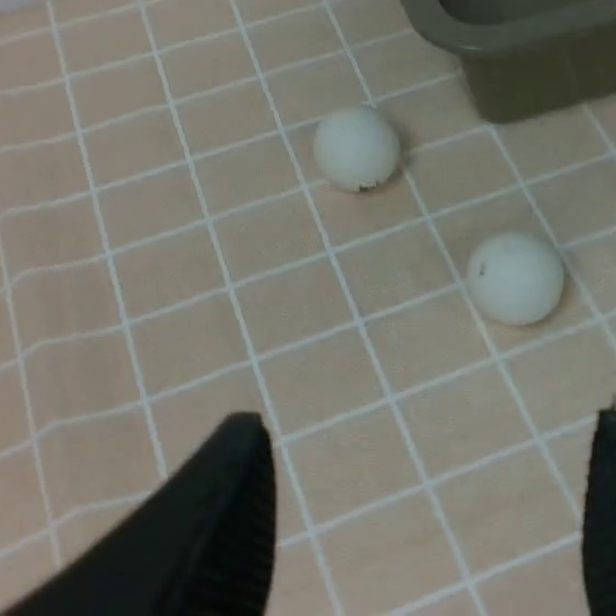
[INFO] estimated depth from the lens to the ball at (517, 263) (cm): 39.4
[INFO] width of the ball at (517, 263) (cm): 4.0
